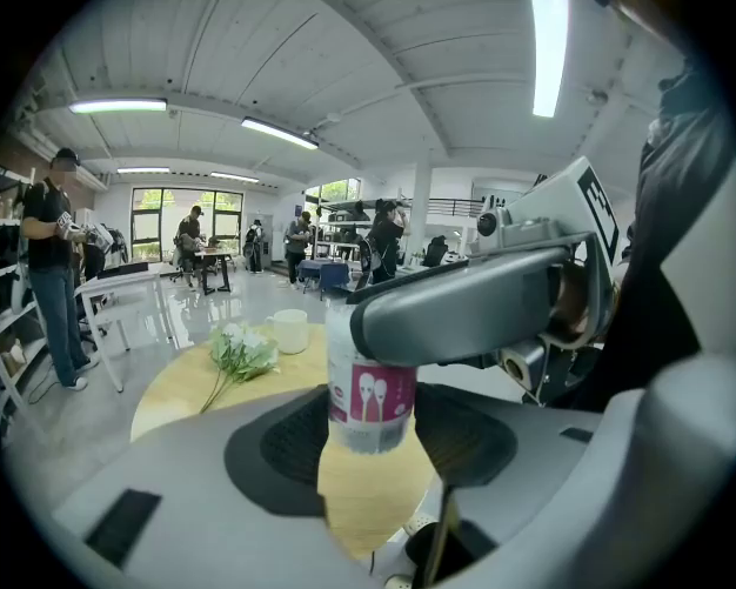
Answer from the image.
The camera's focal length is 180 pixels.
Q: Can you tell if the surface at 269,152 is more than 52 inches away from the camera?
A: Yes
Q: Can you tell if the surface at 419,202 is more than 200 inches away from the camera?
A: No
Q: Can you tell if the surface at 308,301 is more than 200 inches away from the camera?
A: No
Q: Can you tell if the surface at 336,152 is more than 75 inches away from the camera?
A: Yes
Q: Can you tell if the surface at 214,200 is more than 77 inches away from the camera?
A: Yes
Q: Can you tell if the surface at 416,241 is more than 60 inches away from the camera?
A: Yes
